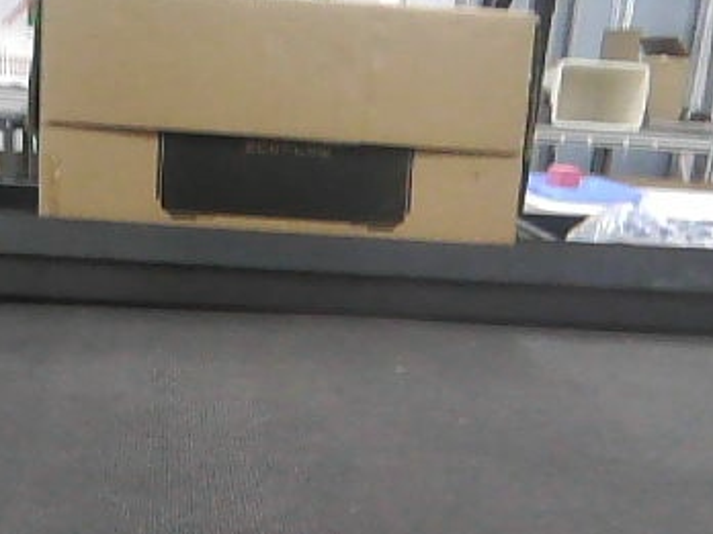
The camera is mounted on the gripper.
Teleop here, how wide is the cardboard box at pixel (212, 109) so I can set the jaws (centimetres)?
20.5 centimeters
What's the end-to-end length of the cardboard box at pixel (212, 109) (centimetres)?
43.9 centimeters
